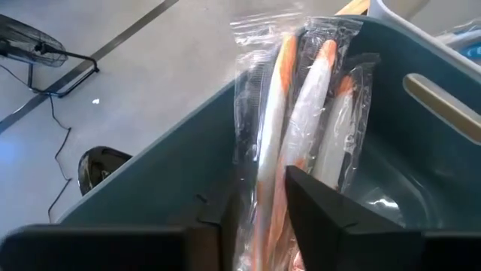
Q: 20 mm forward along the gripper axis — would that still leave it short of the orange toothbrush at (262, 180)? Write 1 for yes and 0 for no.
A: 0
